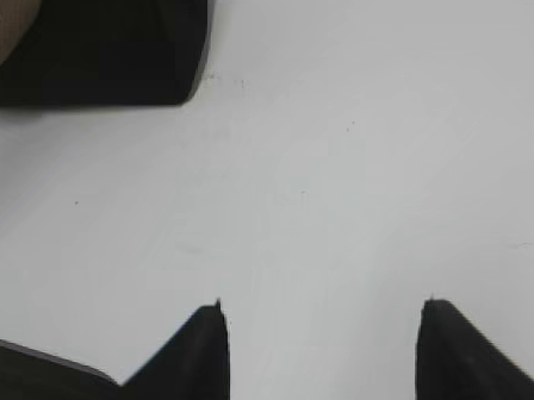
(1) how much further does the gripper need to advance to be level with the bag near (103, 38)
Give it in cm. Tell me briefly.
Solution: 31.3 cm in the pointing direction.
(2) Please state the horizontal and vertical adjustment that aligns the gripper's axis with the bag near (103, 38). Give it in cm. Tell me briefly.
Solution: Move the gripper 14.1 cm to the left and 2.7 cm up.
